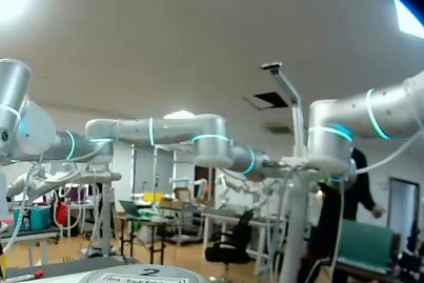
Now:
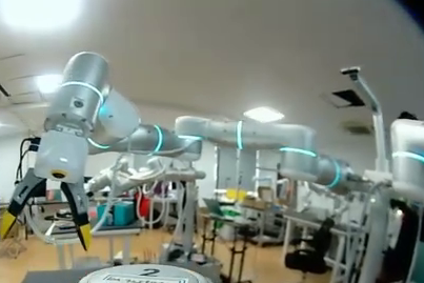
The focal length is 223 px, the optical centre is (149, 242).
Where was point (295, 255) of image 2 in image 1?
[215, 248]
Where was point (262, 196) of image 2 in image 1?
[179, 196]
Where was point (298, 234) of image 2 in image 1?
[217, 229]
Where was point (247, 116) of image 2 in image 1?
[164, 118]
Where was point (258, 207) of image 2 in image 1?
[175, 208]
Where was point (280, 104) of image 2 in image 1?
[198, 107]
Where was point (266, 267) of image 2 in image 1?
[187, 263]
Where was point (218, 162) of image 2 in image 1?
[134, 167]
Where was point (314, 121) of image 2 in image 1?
[233, 123]
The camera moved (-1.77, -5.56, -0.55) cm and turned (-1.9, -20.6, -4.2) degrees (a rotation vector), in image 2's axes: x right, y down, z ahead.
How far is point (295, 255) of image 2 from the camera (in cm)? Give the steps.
In image 1: (215, 248)
Lens distortion: too large to triangulate
Depth by eye ~ 187.3 cm
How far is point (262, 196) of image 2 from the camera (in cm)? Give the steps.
In image 1: (179, 196)
Lens distortion: too large to triangulate
Depth by eye ~ 391.7 cm
